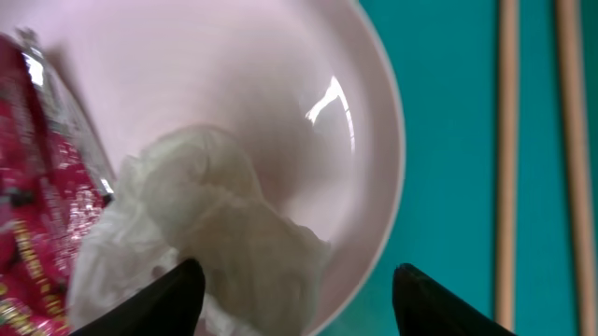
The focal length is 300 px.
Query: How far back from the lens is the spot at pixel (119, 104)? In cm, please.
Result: It's roughly 12.9 cm from the lens.
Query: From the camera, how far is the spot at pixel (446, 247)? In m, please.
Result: 0.147 m or so.
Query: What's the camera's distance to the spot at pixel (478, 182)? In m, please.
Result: 0.145 m from the camera.
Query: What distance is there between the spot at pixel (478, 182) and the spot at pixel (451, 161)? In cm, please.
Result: approx 1.7 cm
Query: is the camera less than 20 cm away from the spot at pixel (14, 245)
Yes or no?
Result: yes
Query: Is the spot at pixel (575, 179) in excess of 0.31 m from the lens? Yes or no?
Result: no
